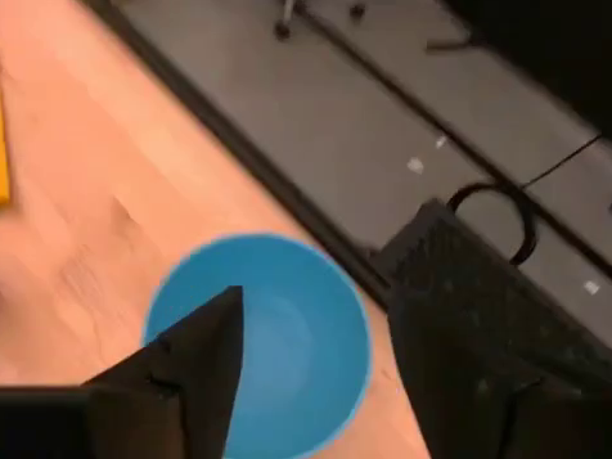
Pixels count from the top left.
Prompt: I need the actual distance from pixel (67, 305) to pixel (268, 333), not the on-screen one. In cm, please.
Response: Around 15.7 cm, point to point.

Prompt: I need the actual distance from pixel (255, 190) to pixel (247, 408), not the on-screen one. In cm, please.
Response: Around 18.5 cm, point to point.

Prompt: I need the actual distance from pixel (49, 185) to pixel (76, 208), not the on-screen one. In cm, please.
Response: Around 3.2 cm, point to point.

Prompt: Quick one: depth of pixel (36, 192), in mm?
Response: Somewhere near 334 mm.

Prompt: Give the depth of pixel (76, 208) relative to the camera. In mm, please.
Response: About 337 mm from the camera.

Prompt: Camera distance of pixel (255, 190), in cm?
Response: About 37.8 cm.

